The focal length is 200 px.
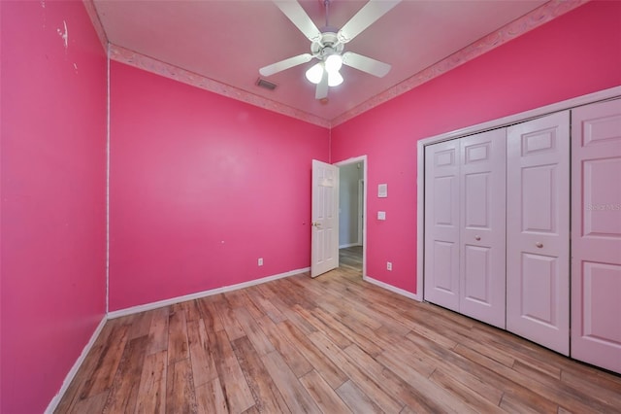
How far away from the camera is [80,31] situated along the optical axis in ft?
5.04

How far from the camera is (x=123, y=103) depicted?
2205 millimetres

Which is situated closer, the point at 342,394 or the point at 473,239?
the point at 342,394

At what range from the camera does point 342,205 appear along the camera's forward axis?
19.7ft

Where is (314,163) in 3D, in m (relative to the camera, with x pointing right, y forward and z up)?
(0.08, 3.42, 0.75)

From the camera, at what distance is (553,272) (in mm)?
1675

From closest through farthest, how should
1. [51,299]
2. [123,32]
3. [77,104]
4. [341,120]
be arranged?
[51,299] → [77,104] → [123,32] → [341,120]

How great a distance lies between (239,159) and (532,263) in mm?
3507

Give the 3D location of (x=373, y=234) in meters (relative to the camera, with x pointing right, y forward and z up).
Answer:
(1.01, 3.18, -0.45)

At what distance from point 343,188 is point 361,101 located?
10.0ft

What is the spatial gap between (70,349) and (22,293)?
2.45ft

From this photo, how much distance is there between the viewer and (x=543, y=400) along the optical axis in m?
1.25

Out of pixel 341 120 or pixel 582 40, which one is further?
pixel 341 120

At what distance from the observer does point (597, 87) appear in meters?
1.50

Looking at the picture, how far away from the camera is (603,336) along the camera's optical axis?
4.81ft

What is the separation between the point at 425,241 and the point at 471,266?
51cm

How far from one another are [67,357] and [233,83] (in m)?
3.16

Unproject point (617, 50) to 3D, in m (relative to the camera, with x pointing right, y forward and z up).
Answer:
(2.21, 1.42, 1.13)

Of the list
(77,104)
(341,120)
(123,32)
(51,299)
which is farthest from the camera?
(341,120)

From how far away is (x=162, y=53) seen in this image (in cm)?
226

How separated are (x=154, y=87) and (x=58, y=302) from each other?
233 cm

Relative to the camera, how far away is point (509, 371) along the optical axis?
1470mm

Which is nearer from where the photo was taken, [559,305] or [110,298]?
[559,305]
